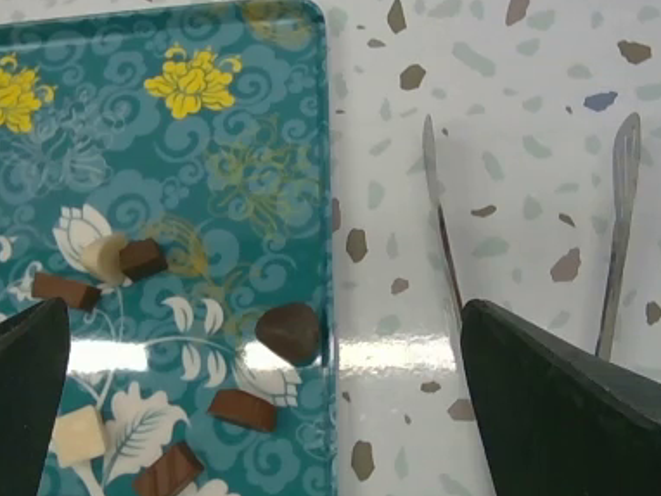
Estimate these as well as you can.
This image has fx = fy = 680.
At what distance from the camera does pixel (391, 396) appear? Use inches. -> It's 14.9 inches away.
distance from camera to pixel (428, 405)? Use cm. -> 37.5 centimeters or so.
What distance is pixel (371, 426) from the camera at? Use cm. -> Approximately 37.4 centimeters.
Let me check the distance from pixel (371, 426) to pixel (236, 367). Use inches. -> I get 3.2 inches.
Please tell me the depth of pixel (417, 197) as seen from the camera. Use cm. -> It's roughly 40.6 centimeters from the lens.
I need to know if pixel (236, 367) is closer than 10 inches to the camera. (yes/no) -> no
